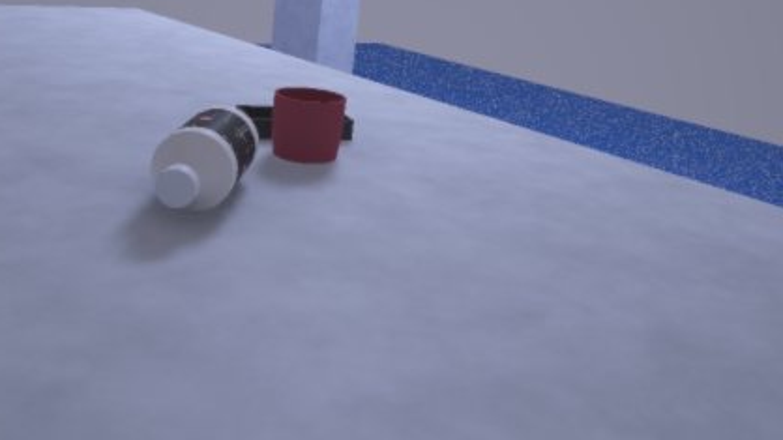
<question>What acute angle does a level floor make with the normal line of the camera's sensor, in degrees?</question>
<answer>20 degrees</answer>
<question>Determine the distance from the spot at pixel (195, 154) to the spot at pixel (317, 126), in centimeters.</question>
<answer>20.0 cm</answer>
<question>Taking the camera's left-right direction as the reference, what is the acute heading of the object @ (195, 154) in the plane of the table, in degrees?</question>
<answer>88 degrees</answer>
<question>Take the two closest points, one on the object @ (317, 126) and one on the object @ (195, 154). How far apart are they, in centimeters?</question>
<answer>7.2 cm</answer>
